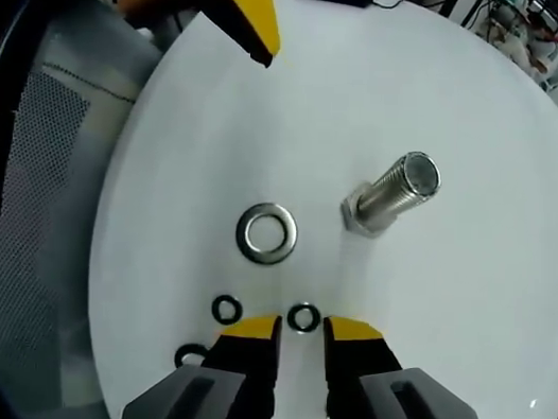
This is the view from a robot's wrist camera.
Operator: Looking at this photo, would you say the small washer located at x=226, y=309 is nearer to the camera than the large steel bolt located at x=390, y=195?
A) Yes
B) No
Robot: B)
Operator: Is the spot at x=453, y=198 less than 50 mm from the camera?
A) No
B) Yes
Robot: A)
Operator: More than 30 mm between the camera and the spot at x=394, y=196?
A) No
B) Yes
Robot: B)
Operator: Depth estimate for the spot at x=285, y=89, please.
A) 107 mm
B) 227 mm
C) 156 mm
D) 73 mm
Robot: C)
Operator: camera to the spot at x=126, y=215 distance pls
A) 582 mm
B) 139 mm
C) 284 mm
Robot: B)
